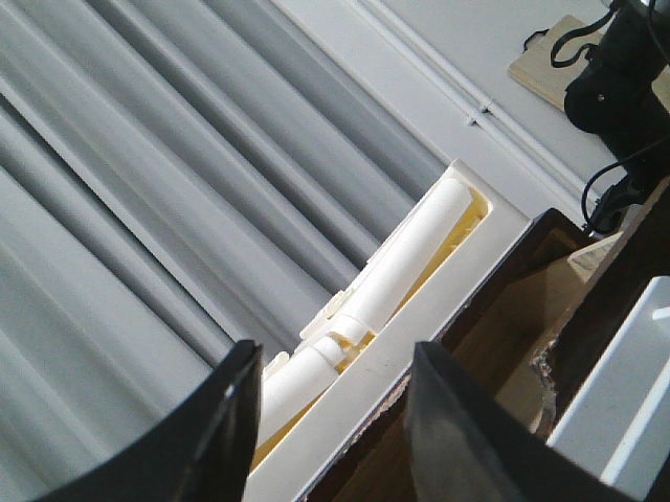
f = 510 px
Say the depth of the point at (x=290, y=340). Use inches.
about 34 in
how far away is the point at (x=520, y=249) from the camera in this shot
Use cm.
about 35 cm
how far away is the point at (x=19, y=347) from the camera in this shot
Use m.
about 0.75 m
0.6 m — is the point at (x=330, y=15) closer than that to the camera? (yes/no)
no
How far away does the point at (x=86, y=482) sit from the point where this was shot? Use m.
about 0.06 m
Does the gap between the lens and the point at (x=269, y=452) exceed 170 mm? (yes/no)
yes
